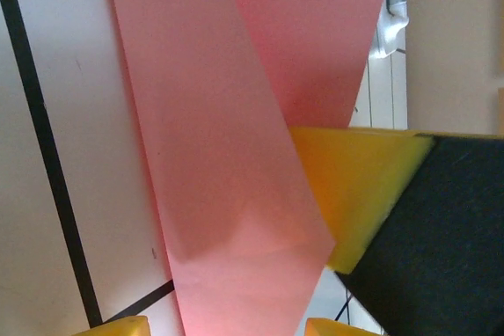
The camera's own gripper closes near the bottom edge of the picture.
Question: Shift the hand to face the pink paper at (x=211, y=215): how much over and up or down? I need it in inches.
Answer: left: 0 inches / up: 1 inch

